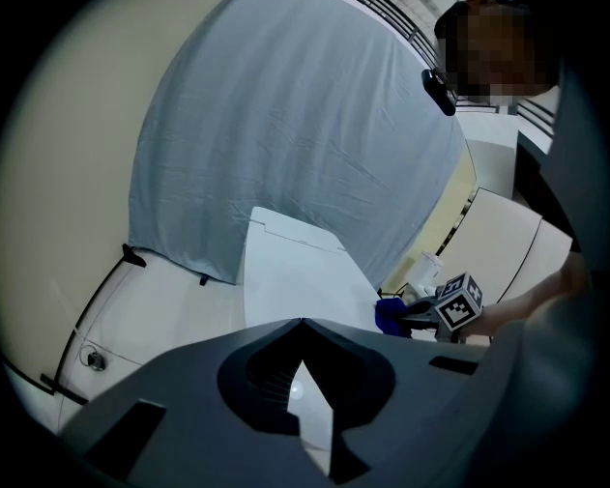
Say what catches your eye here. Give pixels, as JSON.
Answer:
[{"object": "cloth", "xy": [389, 312]}, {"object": "lid", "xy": [292, 277]}]

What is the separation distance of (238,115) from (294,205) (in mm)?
464

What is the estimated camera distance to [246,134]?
19.20 inches

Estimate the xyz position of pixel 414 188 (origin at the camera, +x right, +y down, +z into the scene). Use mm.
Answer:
(738, -371, 811)

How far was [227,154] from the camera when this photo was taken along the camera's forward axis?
0.504m

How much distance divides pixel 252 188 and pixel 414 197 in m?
1.020

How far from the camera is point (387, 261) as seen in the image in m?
1.048

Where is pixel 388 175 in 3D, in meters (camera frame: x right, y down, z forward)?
(0.476, -0.394, 0.721)

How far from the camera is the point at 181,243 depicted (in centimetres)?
61.8

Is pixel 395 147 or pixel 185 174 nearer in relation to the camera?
pixel 185 174

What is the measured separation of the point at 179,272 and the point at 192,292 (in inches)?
6.29

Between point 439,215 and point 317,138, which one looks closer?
point 317,138

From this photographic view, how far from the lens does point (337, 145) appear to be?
1.937 feet

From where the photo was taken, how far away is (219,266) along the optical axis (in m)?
0.729

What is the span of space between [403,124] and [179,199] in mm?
1239

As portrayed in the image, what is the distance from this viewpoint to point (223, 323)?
0.613 meters

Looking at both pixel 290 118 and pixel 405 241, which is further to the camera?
pixel 405 241

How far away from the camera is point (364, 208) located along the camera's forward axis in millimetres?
778
